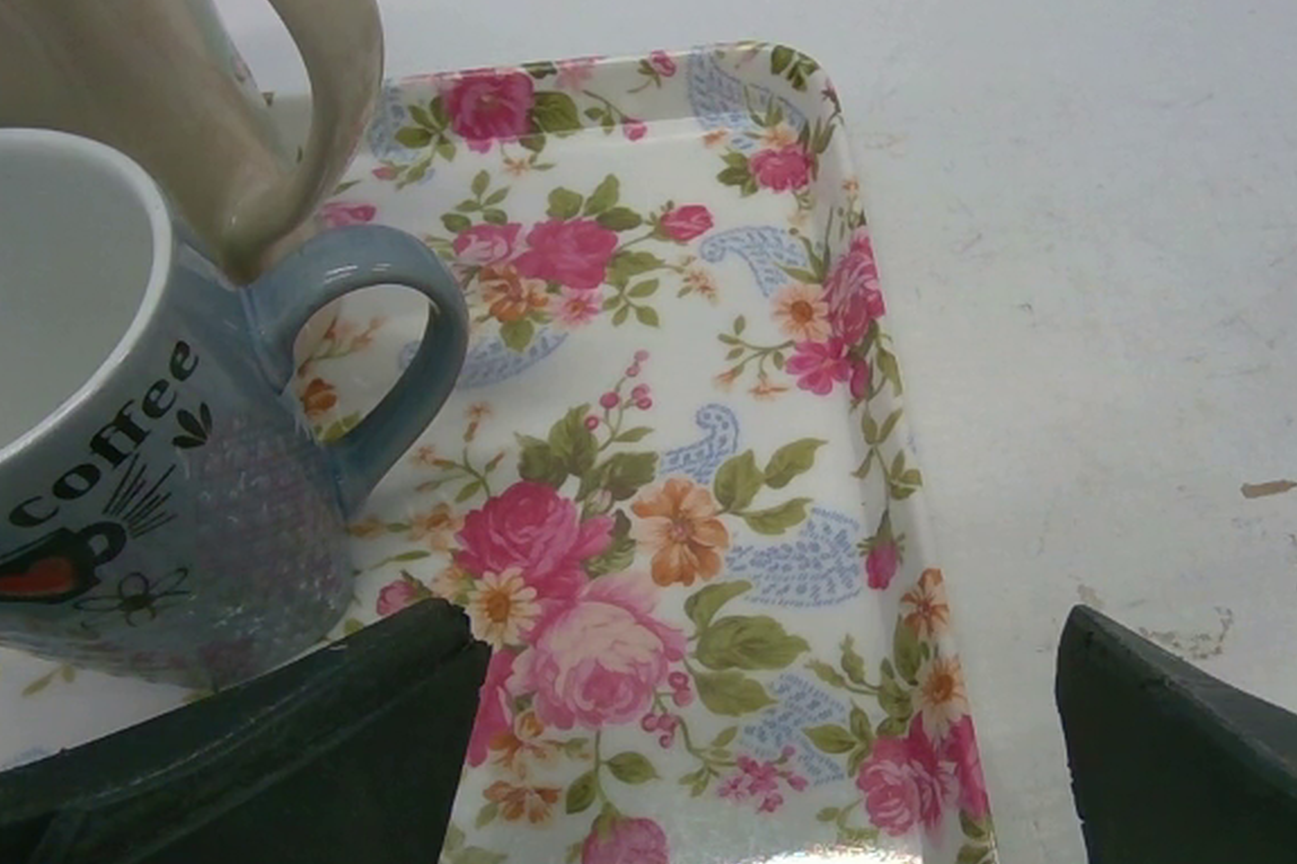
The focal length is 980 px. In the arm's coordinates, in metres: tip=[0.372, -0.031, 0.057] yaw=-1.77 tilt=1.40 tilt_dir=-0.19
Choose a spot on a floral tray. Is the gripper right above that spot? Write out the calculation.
Floral tray: pixel (720, 860)
Where the gripper would land: (770, 716)
Gap right in the image: about -0.008 m
Gap up in the image: about -0.026 m
Image right, in the arm's axes = (cos(yaw), sin(yaw)) = (cos(-1.77), sin(-1.77)) = (-0.198, -0.980)
Image up, in the arm's axes = (-sin(yaw), cos(yaw)) = (0.980, -0.198)
Move = gap right * image right + gap up * image up = -0.008 * (-0.198, -0.980) + (-0.026) * (0.980, -0.198) = (-0.024, 0.013) m
Goal = tip + move = (0.372, -0.031) + (-0.024, 0.013) = (0.348, -0.018) m
Distance to move = sqrt((-0.024)^2 + 0.013^2) = 0.027 m
Lined up (within 0.02 m)? 0.027 >= 0.02, so no
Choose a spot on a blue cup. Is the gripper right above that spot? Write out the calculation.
Blue cup: pixel (95, 490)
Where the gripper would land: (770, 716)
Gap right in the image: about -0.086 m
Gap up in the image: about 0.005 m
Image right, in the arm's axes = (cos(yaw), sin(yaw)) = (cos(-1.77), sin(-1.77)) = (-0.198, -0.980)
Image up, in the arm's axes = (-sin(yaw), cos(yaw)) = (0.980, -0.198)
Move = gap right * image right + gap up * image up = -0.086 * (-0.198, -0.980) + 0.005 * (0.980, -0.198) = (0.022, 0.083) m
Goal = tip + move = (0.372, -0.031) + (0.022, 0.083) = (0.394, 0.052) m
Distance to move = sqrt(0.022^2 + 0.083^2) = 0.086 m
Lined up (within 0.02 m)? 0.086 >= 0.02, so no
